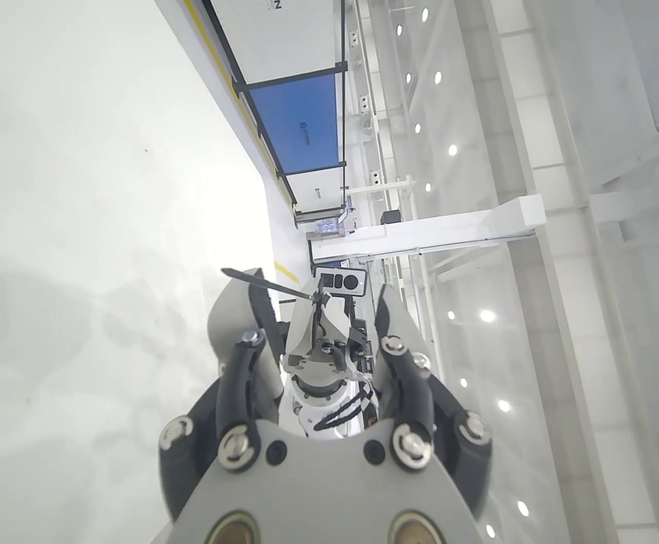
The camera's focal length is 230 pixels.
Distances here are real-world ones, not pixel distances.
From pixel (549,16) to pixel (473,4) it is three feet.
From pixel (58,36) to pixel (391,130) it is seventeen feet.
Comparing pixel (380,239) and pixel (391,130), the smaller distance from the camera belongs to pixel (380,239).
Of pixel (58,36) and pixel (549,16), nearest the camera position is pixel (58,36).
The picture puts pixel (499,325) at a depth of ten feet.
The direct distance between pixel (499,325) and pixel (450,154) works out to nine feet.
